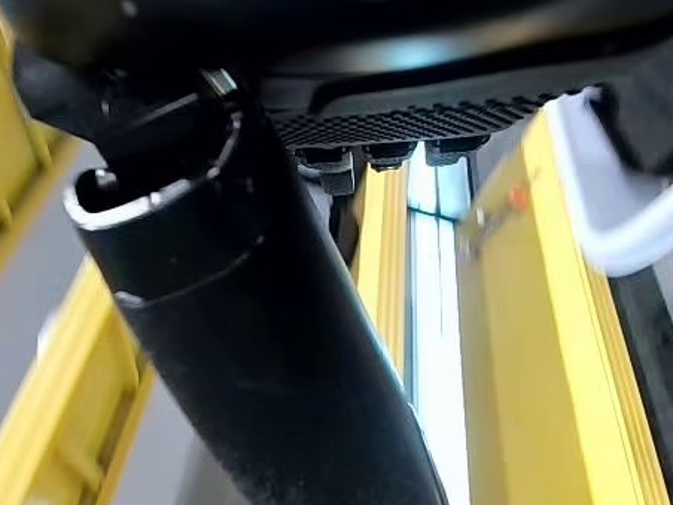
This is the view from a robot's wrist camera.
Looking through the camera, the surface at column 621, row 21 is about 51 mm away.
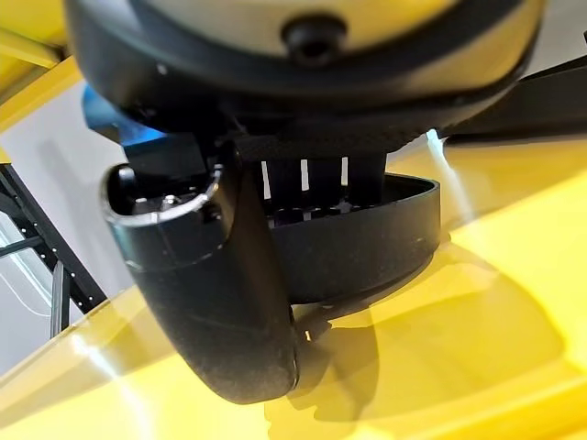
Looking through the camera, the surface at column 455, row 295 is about 102 mm away.
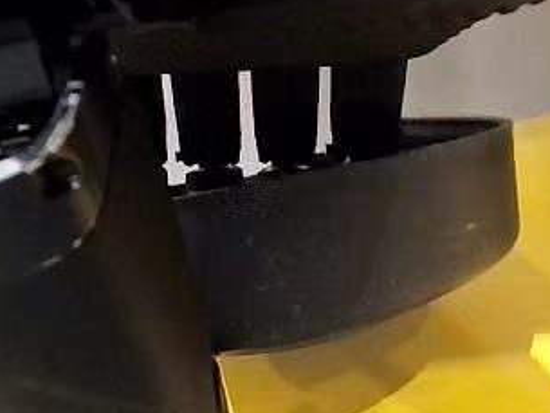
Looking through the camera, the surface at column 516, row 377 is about 123 mm away.
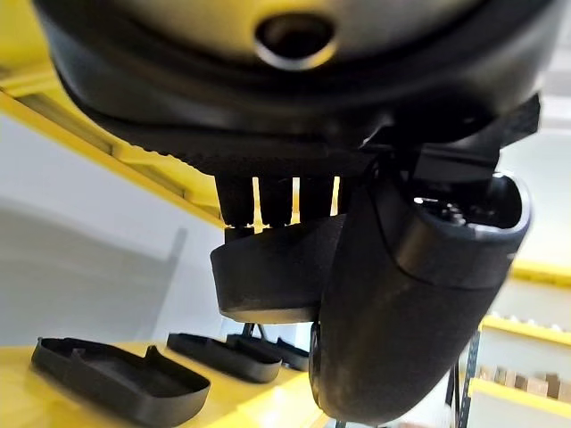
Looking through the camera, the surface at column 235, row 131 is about 61 mm away.
